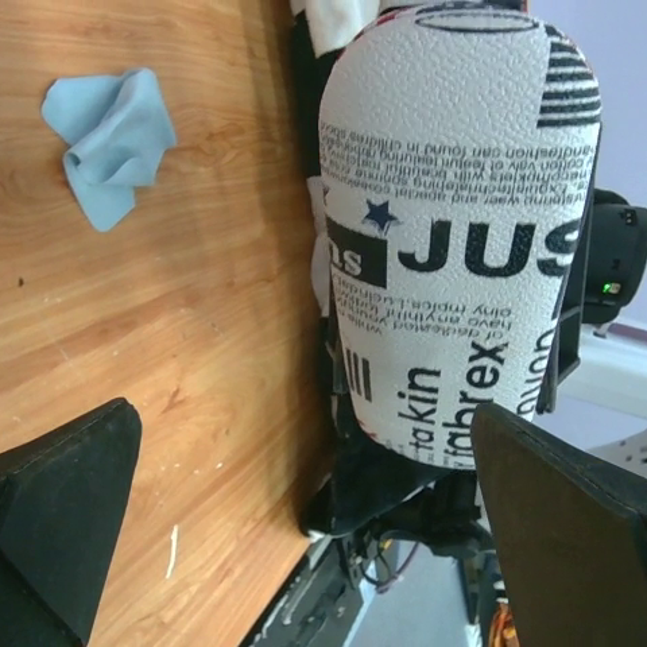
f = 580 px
Depth to the light-blue cloth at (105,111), please.
[A] 0.660 metres
[B] 0.351 metres

B

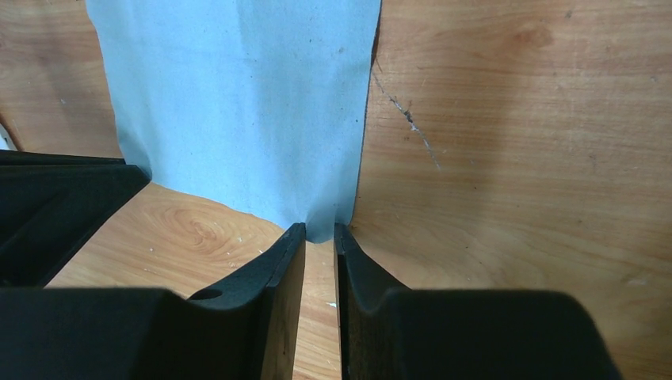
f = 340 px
Depth to the light-blue cloth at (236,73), please.
[A] 0.293 metres
[B] 0.139 metres
[C] 0.066 metres

B

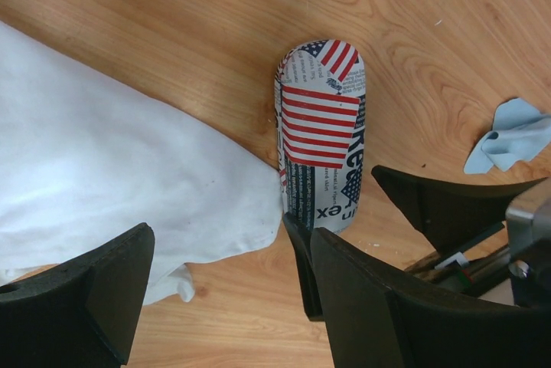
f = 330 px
Depth to the white cloth at (49,159), please.
[A] 0.393 metres
[B] 0.181 metres
[C] 0.855 metres

B

